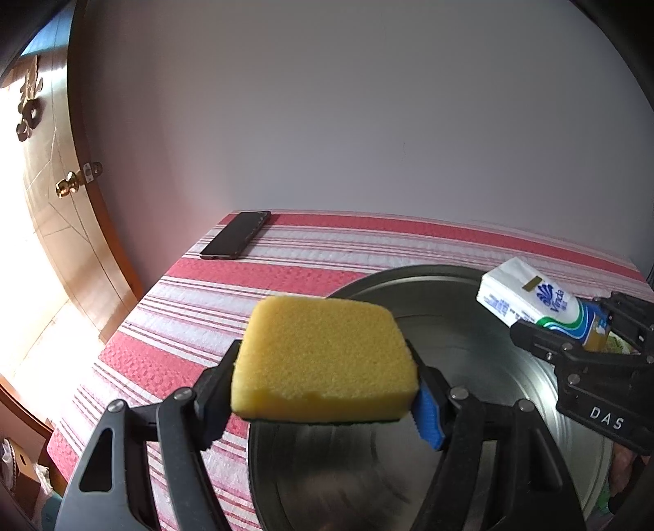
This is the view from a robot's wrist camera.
The large metal basin at x=469, y=367 lies at roughly 18.1 centimetres from the camera.
The range from the camera to pixel x=303, y=229 is 41.6 centimetres.
Of the black phone at x=236, y=235 and the yellow sponge at x=322, y=360, the one in front from the camera's view is the yellow sponge.
Weighing the tissue pack at x=531, y=302 against pixel x=406, y=259 for camera distance, the nearer is the tissue pack at x=531, y=302.
